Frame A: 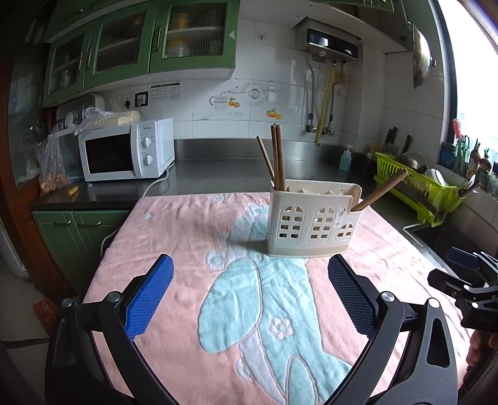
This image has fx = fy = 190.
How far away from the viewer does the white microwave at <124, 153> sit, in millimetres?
667
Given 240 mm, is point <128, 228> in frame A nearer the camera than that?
No.
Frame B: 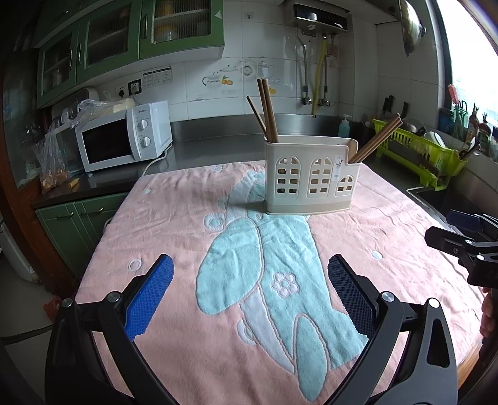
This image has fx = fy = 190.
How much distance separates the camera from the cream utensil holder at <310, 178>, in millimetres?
335
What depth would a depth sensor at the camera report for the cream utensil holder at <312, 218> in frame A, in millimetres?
335
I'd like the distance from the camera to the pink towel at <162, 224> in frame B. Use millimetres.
353
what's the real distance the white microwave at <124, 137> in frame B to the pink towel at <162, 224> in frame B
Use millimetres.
566
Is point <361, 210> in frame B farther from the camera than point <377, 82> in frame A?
No.
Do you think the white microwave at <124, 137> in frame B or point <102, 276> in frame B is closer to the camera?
point <102, 276> in frame B
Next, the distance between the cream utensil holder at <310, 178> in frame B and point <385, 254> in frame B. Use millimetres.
197
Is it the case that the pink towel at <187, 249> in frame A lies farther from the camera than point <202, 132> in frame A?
No.
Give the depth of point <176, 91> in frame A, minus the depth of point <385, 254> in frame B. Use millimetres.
627
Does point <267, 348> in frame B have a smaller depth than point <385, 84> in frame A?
Yes.
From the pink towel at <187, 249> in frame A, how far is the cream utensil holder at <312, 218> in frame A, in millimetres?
257
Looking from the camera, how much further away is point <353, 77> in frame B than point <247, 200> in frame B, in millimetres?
452
